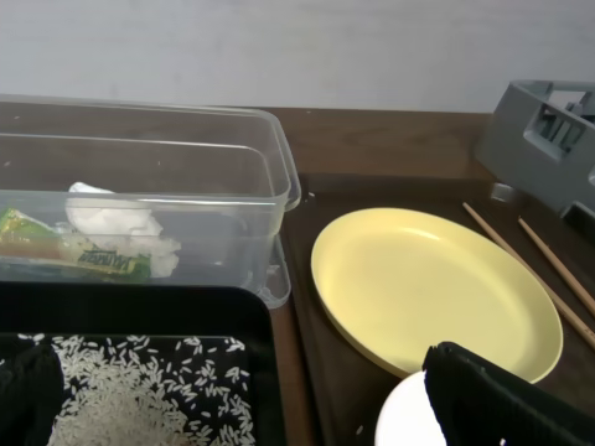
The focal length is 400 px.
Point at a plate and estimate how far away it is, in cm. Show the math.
Location: (422, 285)
Edges: (317, 289), (549, 298)
Size in pixels = sqrt((549 - 317)**2 + (298 - 289)**2) = 232 px
True size ~ 17.7 cm
Depth = focal length * true size / size in pixels = 400 * 17.7 / 232 = 30.5 cm
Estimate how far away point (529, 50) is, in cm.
60.2
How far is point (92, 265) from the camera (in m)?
0.267
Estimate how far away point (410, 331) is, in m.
0.292
